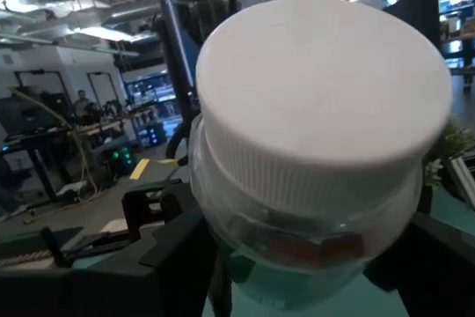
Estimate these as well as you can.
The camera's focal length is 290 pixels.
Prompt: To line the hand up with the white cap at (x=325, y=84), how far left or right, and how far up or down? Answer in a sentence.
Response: That's 0.0 cm right and 5.1 cm up.

